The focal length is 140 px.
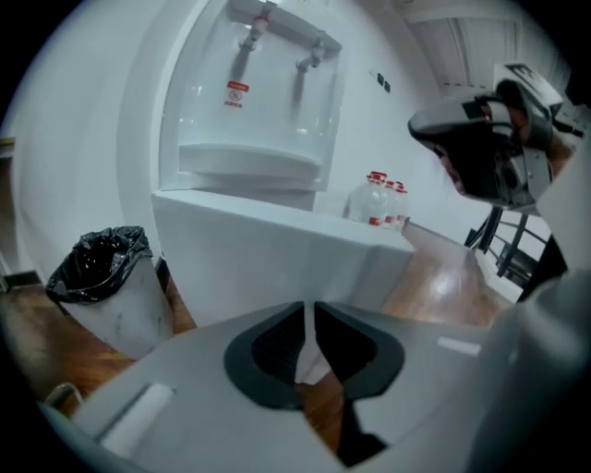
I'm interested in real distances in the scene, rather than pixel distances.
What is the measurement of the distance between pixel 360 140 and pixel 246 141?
932 millimetres

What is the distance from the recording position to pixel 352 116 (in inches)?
27.21

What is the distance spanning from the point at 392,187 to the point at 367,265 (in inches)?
46.29

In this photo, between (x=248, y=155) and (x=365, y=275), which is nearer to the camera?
(x=365, y=275)

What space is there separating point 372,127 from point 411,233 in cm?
135.5

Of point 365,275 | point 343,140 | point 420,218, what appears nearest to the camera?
point 365,275

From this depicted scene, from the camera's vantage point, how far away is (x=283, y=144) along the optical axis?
0.726ft

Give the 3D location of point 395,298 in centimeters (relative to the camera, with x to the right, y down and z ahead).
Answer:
(43.7, 29.7, 53.0)

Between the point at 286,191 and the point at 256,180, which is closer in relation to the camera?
the point at 256,180

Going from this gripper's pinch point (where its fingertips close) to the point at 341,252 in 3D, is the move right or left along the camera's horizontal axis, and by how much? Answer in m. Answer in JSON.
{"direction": "right", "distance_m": 0.021}

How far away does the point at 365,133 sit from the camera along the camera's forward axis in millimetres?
799

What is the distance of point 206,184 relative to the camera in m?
0.159

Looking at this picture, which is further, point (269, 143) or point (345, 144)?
point (345, 144)

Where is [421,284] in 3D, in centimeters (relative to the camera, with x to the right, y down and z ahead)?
(71.9, 29.6, 64.3)

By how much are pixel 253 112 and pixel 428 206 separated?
9.882 ft

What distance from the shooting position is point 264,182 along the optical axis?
205 mm

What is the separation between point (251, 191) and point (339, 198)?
778mm

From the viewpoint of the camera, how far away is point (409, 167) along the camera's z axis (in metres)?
1.373

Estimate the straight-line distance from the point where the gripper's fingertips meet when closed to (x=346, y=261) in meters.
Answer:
0.044

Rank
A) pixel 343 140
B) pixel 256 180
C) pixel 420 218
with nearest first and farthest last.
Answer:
pixel 256 180 → pixel 343 140 → pixel 420 218

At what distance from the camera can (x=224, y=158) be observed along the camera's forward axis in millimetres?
149

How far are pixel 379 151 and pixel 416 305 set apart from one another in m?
1.120

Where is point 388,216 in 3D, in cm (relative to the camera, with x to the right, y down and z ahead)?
(63.1, -12.7, 89.7)

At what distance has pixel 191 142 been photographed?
13.5 centimetres

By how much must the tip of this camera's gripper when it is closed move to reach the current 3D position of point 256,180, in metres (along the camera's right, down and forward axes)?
(-0.074, -0.134, 0.085)

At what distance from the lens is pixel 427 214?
6.535 feet
